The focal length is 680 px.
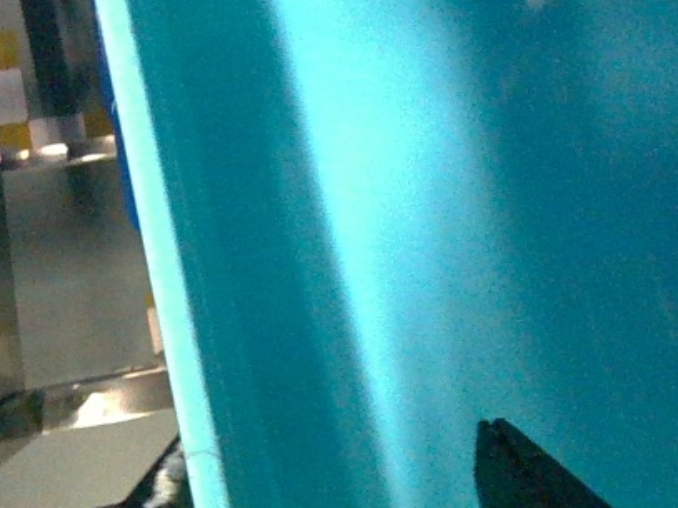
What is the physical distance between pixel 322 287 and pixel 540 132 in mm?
75

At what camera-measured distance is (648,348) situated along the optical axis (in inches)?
7.51

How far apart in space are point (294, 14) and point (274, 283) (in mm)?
76

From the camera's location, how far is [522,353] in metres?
0.183

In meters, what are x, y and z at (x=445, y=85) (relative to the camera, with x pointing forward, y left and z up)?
(0.194, -0.029, 0.046)

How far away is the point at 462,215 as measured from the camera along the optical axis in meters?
0.188

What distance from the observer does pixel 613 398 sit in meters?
0.185

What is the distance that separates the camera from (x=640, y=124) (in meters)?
0.203

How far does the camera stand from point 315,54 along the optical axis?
19.2cm

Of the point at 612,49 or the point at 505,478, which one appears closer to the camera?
the point at 505,478

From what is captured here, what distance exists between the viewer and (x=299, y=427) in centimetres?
17.4

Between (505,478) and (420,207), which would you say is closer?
(505,478)

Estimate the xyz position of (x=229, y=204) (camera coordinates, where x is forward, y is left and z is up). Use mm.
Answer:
(182, 30, 13)

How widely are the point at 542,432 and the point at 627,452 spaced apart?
25 millimetres

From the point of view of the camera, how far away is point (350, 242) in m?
0.184

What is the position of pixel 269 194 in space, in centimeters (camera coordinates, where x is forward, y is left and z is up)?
(18.4, 1.9, 1.6)

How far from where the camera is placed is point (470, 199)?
0.190 meters

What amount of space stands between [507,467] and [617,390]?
10.8cm

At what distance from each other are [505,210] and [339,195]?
0.151 feet

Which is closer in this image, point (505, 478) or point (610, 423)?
point (505, 478)

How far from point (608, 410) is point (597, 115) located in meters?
0.083
